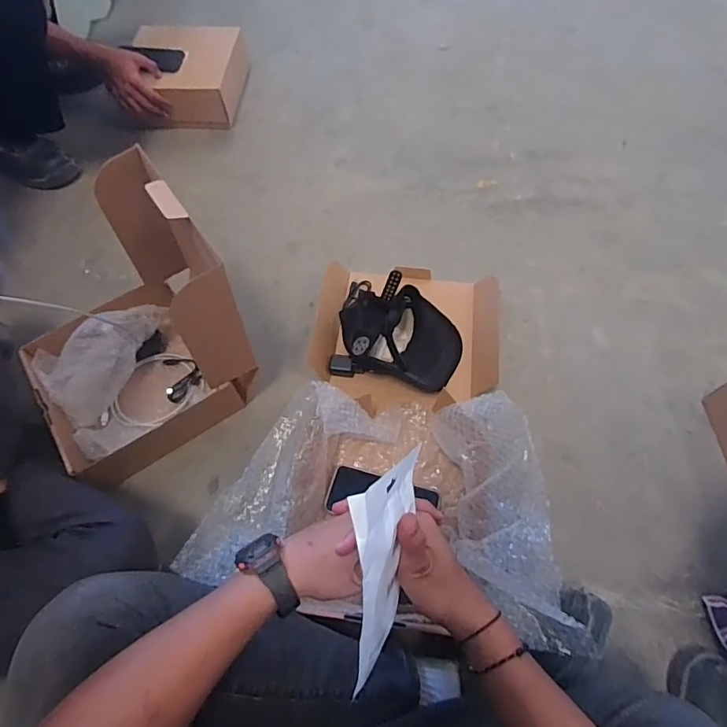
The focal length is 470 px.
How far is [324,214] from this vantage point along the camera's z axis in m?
1.036

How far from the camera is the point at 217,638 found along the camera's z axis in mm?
418

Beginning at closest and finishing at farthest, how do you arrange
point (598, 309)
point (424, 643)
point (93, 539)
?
point (93, 539) → point (424, 643) → point (598, 309)

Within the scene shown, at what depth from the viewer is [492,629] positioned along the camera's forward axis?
42.4 cm

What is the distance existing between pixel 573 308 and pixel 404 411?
388mm

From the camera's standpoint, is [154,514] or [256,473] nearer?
[256,473]

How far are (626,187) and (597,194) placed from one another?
0.071 meters

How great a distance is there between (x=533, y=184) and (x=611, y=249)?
0.231 m

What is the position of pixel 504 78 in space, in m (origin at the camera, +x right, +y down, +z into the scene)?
(0.362, -0.731, 1.209)

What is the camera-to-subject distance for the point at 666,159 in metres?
1.081

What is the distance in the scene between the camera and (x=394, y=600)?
44.5 cm

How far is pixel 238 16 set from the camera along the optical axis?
1.372m

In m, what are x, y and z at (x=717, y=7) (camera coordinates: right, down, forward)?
(0.987, -0.994, 1.316)

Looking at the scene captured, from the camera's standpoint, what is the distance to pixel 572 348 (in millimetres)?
851

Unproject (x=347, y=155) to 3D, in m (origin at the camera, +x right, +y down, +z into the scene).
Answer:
(-0.038, -0.489, 1.107)

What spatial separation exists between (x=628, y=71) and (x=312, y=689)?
1.519 metres

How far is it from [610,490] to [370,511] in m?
0.533

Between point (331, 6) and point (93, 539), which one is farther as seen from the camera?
point (331, 6)

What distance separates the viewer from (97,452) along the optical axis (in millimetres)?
757

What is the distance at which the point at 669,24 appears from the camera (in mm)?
1288

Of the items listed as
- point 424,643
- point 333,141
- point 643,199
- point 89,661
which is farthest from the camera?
point 333,141

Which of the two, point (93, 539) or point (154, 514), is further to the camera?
point (154, 514)

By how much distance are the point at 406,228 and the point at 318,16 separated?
2.685ft
